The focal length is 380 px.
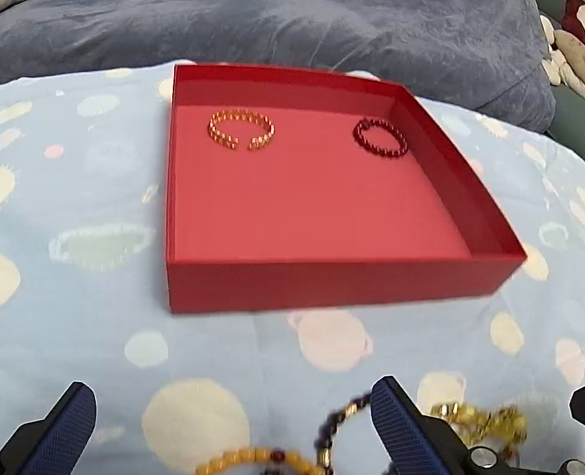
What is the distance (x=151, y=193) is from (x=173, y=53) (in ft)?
2.02

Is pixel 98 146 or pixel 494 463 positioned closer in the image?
pixel 494 463

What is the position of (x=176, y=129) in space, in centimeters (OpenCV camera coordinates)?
(-10.1, -10.0, 31.9)

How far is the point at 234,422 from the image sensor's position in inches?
6.67

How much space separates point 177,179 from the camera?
275mm

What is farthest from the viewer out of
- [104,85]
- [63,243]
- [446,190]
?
[104,85]

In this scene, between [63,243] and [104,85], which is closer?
[63,243]

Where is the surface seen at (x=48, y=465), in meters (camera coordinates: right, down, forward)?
(-0.057, 0.054, 0.063)

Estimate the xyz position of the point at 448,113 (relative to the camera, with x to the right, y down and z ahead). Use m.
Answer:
(0.225, -0.177, 0.480)

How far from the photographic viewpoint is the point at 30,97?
0.33 metres

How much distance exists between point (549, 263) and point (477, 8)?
46.09 inches

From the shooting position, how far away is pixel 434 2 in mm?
1029

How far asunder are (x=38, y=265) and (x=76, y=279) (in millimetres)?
31

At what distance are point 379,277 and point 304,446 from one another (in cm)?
10.0

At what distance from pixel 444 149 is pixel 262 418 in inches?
10.82

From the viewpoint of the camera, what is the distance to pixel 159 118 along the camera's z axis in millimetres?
329

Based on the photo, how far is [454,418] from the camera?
0.19 m

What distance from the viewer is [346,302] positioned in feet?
0.74

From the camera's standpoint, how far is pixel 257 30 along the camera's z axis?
0.76m

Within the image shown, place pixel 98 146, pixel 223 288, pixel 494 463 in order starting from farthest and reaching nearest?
pixel 98 146 → pixel 223 288 → pixel 494 463

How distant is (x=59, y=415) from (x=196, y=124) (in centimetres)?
29.7

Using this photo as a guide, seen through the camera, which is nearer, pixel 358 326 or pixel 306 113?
pixel 358 326

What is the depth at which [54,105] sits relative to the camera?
1.067 feet
